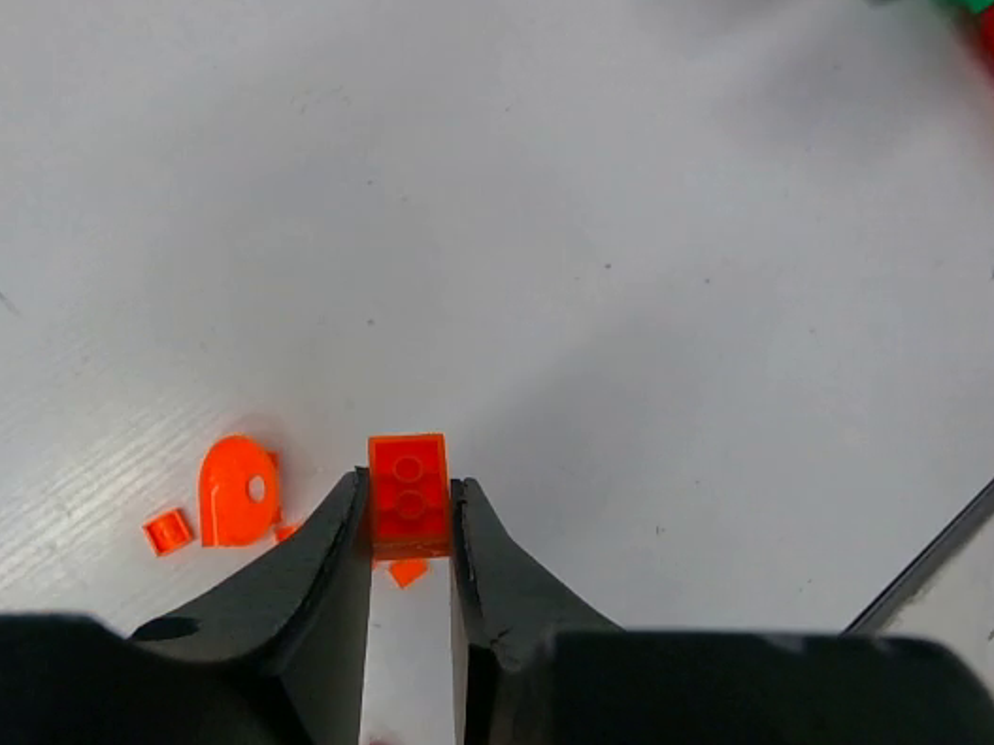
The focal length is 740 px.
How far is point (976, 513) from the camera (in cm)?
42.0
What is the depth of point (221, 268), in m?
0.345
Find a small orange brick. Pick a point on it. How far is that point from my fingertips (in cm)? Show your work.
Where the fingertips would meet: at (413, 490), depth ≈ 14.9 cm
Small orange brick: at (408, 496), depth ≈ 14.8 cm
Forward = object depth - fingertip depth = 14.8 - 14.9 = -0.1 cm
Right of the fingertips ≈ -0.1 cm
Down from the fingertips ≈ 0.1 cm
Straight-line distance = √(forward² + right² + down²) = √((-0.1)² + (-0.1)² + 0.1²) = 0.2 cm
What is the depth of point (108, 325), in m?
0.331
